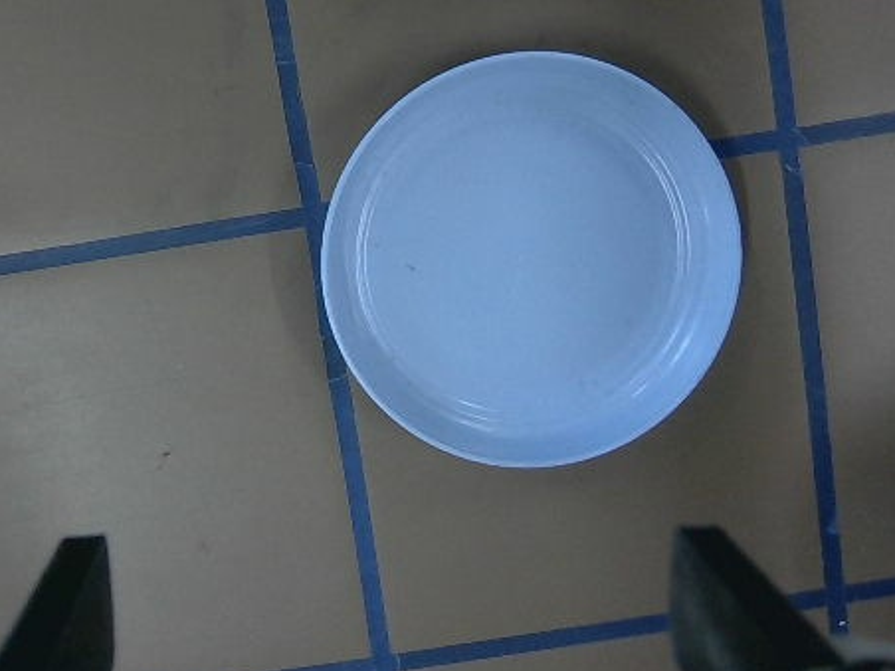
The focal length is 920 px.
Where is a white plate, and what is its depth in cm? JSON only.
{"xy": [531, 250], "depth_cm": 45.8}
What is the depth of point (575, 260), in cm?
45.8
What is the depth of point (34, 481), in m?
0.48
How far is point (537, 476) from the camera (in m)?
0.47
